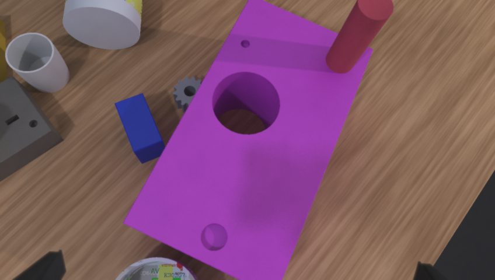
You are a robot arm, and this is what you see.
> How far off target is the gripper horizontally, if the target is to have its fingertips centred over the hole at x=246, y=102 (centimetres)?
11.5
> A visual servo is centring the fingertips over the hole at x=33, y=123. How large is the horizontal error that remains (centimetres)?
19.1
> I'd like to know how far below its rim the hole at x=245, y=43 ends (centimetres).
0.5
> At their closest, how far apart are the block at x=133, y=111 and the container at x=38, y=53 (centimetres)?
6.3
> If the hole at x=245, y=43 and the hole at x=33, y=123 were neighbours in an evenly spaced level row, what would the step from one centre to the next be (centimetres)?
17.9
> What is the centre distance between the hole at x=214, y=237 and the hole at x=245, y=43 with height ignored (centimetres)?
14.9
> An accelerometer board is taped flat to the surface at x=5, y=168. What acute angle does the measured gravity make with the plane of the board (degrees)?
0
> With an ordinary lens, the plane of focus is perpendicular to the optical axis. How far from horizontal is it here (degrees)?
19
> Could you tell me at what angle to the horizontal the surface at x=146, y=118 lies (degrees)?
0
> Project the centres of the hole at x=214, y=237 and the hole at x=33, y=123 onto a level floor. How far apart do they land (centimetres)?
17.6
